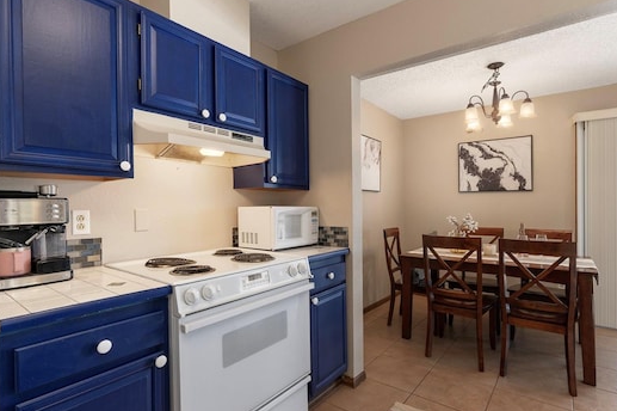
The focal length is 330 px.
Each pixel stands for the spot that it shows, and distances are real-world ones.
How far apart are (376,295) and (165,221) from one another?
115 inches

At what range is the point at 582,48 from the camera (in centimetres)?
278

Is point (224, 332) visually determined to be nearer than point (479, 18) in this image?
Yes

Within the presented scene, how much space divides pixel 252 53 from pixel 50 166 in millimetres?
1793

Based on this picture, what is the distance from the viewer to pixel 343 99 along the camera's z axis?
243cm

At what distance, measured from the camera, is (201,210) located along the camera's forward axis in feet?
7.44

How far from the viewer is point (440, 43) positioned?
1998 mm

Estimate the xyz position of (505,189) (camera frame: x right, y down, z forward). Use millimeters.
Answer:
(2455, -194, 4109)

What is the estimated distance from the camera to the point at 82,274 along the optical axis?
155cm

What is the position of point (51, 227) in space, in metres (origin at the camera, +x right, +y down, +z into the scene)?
(-1.09, 0.10, 1.41)

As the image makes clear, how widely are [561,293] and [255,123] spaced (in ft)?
9.52

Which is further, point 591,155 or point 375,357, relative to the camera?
point 591,155

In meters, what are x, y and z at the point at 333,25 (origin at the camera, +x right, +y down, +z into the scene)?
(0.18, -1.30, 2.46)

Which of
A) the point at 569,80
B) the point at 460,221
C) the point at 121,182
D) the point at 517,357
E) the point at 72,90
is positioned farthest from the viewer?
the point at 460,221

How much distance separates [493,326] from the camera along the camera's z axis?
286 centimetres

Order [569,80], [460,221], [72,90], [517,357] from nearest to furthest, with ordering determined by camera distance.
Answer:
[72,90] → [517,357] → [569,80] → [460,221]

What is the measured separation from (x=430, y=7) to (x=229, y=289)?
6.60 ft

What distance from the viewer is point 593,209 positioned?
343cm

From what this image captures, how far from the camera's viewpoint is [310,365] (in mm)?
1970

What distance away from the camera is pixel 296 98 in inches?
99.7

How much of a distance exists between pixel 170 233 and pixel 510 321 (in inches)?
98.2

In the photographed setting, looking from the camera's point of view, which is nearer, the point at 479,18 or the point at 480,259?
the point at 479,18

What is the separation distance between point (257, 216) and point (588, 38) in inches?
115
